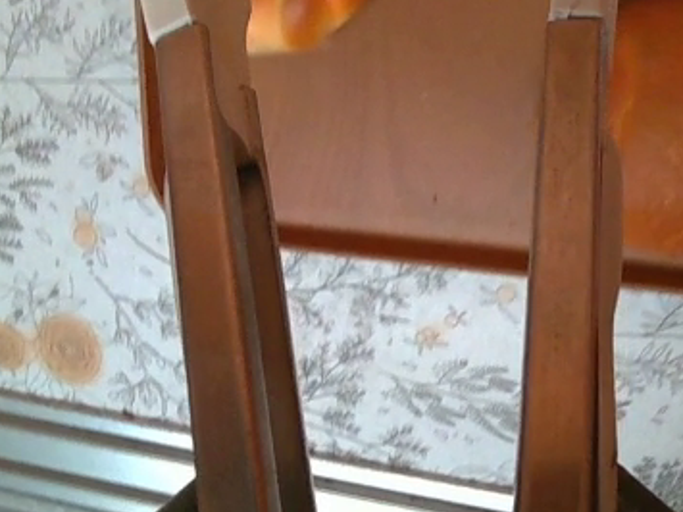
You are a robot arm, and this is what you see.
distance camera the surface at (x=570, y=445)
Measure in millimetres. 74
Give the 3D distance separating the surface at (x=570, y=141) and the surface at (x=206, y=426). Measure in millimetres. 49
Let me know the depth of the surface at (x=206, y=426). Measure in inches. 3.1
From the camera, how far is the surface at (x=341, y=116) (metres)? 0.315
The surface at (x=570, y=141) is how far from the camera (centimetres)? 8.1
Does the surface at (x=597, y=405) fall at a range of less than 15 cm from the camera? Yes.
